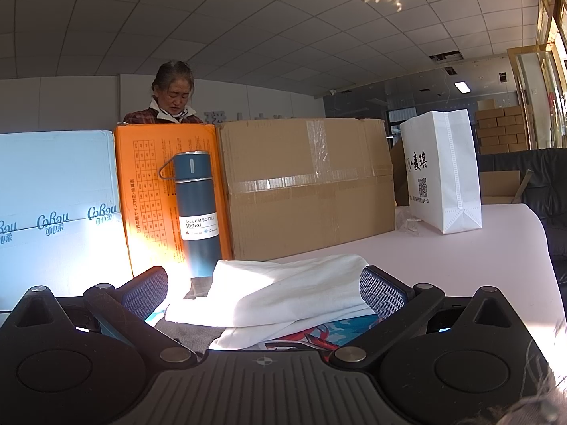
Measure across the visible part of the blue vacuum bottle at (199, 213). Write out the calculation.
Physical span: about 6.0 cm
Edges: (179, 216), (216, 212)
Span in the image = sqrt((216 - 179)^2 + (216 - 212)^2) = 37 px
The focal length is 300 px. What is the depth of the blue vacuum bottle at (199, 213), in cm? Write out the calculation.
Distance = focal length * physical span / span in the image = 300 * 6.0 / 37 = 48.6 cm
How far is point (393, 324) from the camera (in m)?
0.067
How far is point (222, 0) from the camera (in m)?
2.344
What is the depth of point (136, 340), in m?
0.062
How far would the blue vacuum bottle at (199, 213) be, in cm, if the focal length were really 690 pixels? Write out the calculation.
Distance = focal length * physical span / span in the image = 690 * 6.0 / 37 = 111.9 cm
